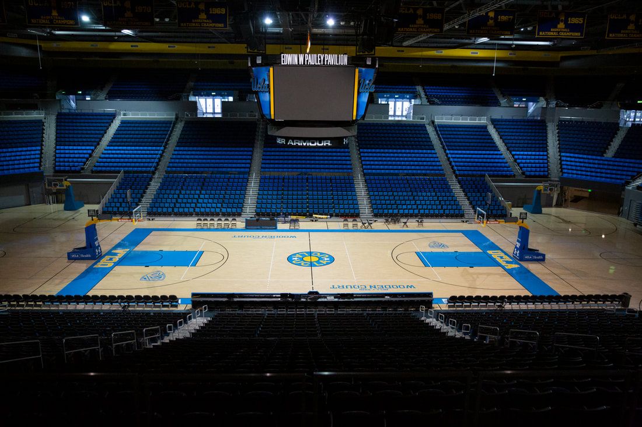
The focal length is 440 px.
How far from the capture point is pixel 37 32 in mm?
31344

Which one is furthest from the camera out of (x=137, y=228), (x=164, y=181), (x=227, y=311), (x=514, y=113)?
(x=514, y=113)

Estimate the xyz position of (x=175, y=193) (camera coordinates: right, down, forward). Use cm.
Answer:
(-1033, -141, 3105)

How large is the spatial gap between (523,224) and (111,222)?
80.6 feet

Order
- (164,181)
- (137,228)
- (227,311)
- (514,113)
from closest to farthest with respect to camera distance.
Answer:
(227,311) → (137,228) → (164,181) → (514,113)

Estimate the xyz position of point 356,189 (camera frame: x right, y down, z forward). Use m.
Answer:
(2.65, -1.77, 32.31)

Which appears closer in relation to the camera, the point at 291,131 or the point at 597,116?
the point at 291,131

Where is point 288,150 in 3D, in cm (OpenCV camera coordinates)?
(-266, -522, 3591)

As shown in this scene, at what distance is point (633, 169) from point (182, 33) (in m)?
34.9

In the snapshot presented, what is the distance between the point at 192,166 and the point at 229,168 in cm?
282

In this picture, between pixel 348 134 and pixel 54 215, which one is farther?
pixel 54 215

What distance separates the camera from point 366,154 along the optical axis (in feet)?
117

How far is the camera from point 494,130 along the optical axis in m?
38.9

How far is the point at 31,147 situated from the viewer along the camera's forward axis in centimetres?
3369

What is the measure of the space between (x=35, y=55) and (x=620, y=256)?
4597 cm

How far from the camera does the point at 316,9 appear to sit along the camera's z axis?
67.3 feet

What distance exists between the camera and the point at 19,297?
15188mm

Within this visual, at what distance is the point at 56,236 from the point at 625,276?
28.9 metres

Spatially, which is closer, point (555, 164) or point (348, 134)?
point (348, 134)

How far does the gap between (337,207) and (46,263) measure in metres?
17.2

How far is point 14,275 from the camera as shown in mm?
18750

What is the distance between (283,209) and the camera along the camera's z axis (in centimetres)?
2969

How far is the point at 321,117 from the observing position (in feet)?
55.8
